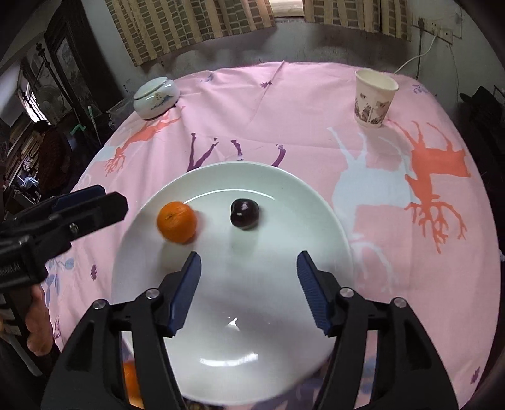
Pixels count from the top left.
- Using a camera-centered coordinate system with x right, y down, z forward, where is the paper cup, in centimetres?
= (17.5, -16.3, 19.0)
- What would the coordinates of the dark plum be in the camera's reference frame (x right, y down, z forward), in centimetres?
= (-0.5, 1.1, 19.3)
